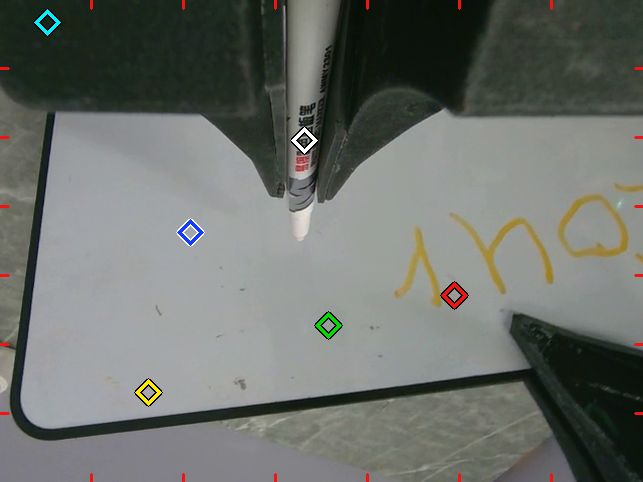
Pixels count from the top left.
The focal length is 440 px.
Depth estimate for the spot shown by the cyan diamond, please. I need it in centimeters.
2.9
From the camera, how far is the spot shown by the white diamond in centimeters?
11.2
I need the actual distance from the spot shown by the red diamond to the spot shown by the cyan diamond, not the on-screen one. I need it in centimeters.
25.0
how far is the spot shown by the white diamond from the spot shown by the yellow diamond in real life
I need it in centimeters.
18.0
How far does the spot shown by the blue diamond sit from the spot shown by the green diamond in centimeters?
10.0
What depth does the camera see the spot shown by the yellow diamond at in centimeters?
22.7
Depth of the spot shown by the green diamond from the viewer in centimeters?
24.7
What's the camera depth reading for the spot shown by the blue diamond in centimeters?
26.2
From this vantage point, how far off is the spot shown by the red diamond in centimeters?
25.5
